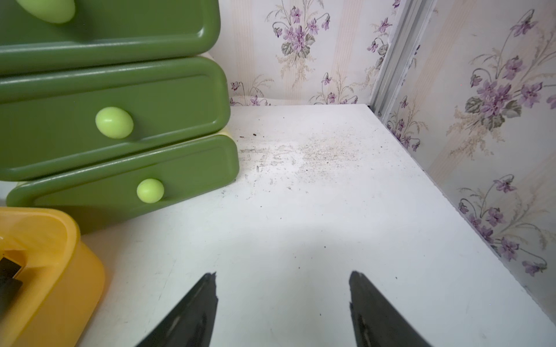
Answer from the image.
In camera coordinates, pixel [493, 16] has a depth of 27 cm.
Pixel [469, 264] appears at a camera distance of 21 cm.
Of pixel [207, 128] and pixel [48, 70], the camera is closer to pixel [48, 70].
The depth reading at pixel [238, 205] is 25 cm.
